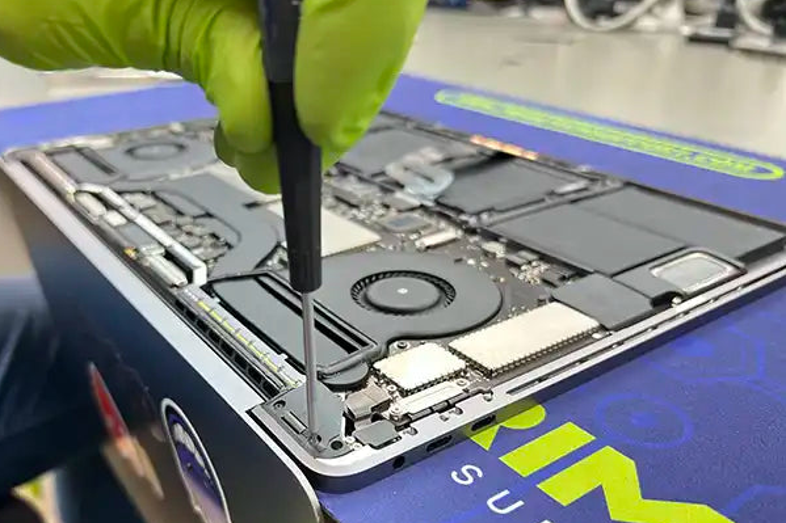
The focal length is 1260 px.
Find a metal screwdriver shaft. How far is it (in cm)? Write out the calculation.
Position in the image: (310, 367)
Endpoints: (306, 292), (315, 446)
Size in pixels = sqrt((315 - 306)**2 + (446 - 292)**2) = 154 px
Actual size ~ 3.8 cm
Distance = focal length * actual size / size in pixels = 1260 * 3.8 / 154 = 31.1 cm
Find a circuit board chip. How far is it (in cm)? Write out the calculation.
Position in the image: (524, 337)
Endpoints: (457, 351), (593, 319)
Size in pixels = sqrt((593 - 457)**2 + (351 - 319)**2) = 140 px
Actual size ~ 3.9 cm
Distance = focal length * actual size / size in pixels = 1260 * 3.9 / 140 = 35.1 cm
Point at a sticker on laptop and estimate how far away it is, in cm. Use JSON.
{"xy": [201, 481], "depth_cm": 38.1}
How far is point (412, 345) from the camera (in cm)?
34.8
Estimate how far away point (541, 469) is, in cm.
31.2
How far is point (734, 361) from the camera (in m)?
0.354
